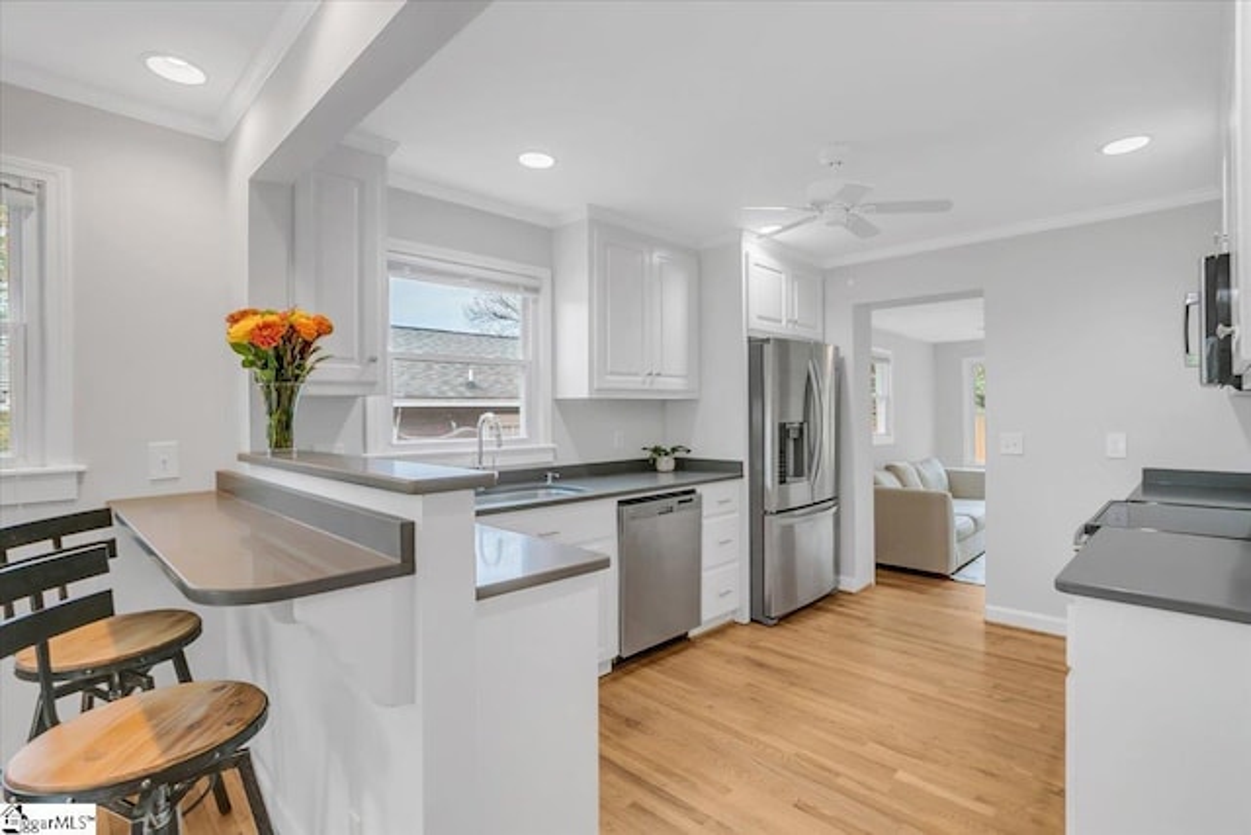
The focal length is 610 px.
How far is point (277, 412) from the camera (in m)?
2.02
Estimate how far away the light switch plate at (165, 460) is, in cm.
224.6
